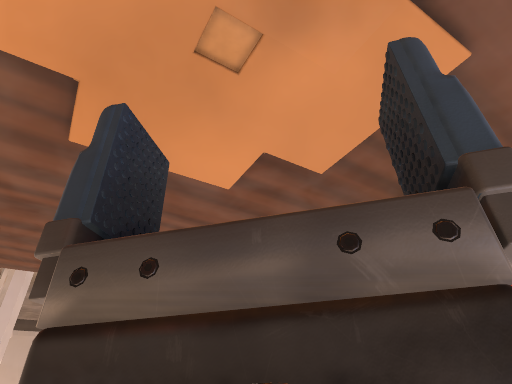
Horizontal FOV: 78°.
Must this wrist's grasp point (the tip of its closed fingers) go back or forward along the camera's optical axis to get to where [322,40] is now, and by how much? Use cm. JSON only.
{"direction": "forward", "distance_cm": 5.9}

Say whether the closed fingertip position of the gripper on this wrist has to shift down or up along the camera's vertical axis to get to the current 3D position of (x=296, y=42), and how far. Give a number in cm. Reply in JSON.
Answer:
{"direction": "up", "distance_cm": 5.6}

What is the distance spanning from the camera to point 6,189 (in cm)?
31.8

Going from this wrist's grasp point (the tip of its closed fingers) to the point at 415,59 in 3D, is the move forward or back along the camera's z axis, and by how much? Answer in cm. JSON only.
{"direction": "back", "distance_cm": 3.2}

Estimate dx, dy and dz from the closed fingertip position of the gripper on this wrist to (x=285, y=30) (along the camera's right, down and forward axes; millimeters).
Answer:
(16, -60, 53)

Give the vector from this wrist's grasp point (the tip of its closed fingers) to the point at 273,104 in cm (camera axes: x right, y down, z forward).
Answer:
(1.1, -3.0, 9.8)

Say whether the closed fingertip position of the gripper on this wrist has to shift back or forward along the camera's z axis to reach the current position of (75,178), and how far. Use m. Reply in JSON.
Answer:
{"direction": "back", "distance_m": 0.026}

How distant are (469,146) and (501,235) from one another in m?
0.022

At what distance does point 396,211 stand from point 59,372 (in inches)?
2.88

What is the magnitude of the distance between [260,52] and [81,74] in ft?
0.372

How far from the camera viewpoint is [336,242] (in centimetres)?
6.3

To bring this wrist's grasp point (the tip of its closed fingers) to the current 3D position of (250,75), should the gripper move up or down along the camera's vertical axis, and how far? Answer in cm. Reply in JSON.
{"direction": "up", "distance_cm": 4.3}

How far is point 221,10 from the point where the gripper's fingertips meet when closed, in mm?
84

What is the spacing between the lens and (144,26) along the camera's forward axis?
0.578ft

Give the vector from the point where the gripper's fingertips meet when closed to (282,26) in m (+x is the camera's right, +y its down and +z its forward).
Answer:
(0.014, -0.062, 0.051)

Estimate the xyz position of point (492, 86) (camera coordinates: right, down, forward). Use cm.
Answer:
(17.3, -7.7, 23.2)

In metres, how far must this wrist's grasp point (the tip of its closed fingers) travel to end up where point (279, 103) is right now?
0.103

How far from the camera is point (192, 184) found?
32.1 cm

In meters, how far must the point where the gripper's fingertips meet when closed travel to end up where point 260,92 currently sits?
0.096

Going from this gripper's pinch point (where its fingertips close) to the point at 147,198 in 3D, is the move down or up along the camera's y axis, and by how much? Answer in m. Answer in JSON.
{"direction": "down", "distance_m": 0.034}
